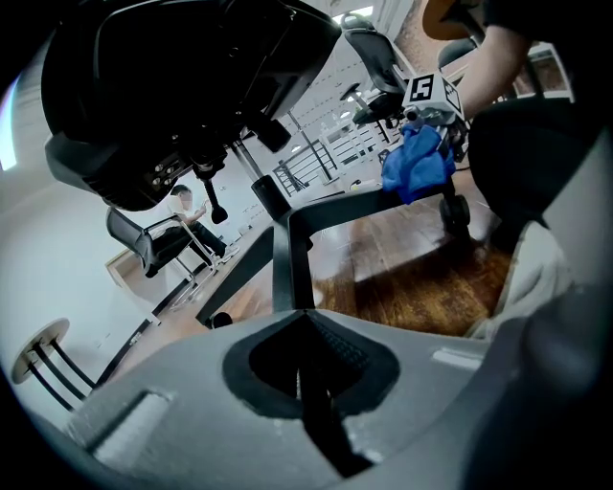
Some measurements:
What is the depth value of the chair leg @ <285, 263>? A rough figure will do. About 6 inches from the camera.
By what amount is the spot at <257, 153> deeper than the spot at <396, 312>? A rough figure will do. Around 134 inches deeper.
please estimate depth for the spot at <351, 135>
A rough figure will do. 92 inches.
Estimate the camera's range to the spot at <417, 211>. A rough figure will do. Close to 13 inches.
